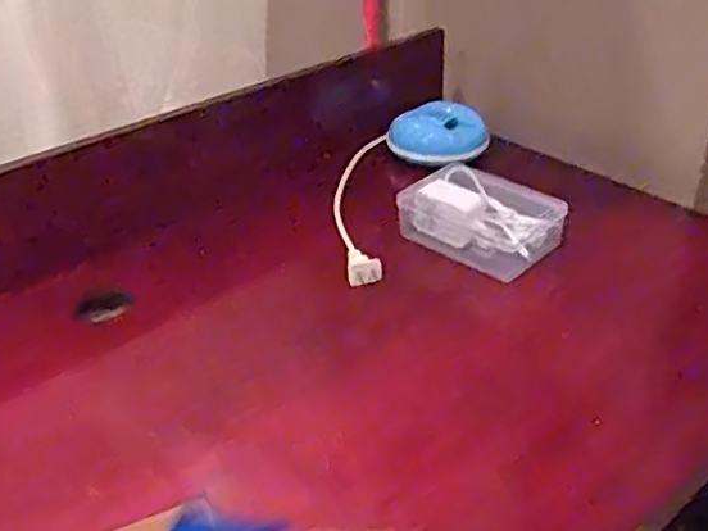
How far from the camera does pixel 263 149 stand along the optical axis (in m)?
0.732

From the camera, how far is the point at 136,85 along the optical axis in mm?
788

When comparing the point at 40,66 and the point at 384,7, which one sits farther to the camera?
the point at 384,7

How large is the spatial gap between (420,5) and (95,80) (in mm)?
455

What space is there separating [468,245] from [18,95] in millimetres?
452

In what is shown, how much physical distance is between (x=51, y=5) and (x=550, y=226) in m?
0.511

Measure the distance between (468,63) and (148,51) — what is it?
42.6 cm

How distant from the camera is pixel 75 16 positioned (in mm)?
742

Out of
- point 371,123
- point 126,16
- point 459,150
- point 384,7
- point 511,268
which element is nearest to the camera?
point 511,268

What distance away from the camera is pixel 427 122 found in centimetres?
87.0

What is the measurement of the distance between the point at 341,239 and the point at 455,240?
10.8 centimetres

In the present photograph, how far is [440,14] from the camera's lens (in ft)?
3.282

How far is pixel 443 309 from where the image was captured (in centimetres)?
70.9

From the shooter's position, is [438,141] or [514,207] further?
[438,141]

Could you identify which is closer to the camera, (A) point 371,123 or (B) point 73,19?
(B) point 73,19

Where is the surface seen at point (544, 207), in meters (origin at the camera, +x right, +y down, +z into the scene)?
(0.175, -0.054, 0.705)

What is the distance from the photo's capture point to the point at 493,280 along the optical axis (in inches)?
27.05

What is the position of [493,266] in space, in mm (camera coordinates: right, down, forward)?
(124, 1, 683)

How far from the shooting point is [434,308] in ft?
2.318

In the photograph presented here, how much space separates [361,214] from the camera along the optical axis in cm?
77.0

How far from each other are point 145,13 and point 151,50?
0.036 meters

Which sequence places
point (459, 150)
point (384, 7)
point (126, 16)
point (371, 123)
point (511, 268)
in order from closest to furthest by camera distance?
point (511, 268)
point (126, 16)
point (459, 150)
point (371, 123)
point (384, 7)

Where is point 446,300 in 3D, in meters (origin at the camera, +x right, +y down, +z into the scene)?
(0.085, 0.032, 0.705)
